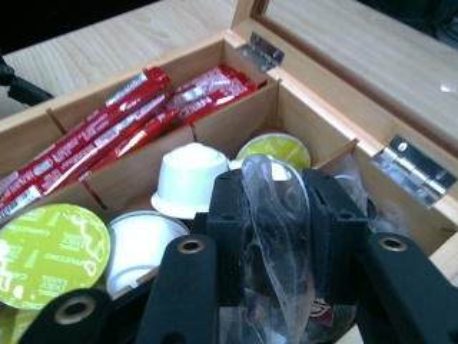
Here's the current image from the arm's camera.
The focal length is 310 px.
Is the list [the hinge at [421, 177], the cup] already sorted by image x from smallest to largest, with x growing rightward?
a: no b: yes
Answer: a
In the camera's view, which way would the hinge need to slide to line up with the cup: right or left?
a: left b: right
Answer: a
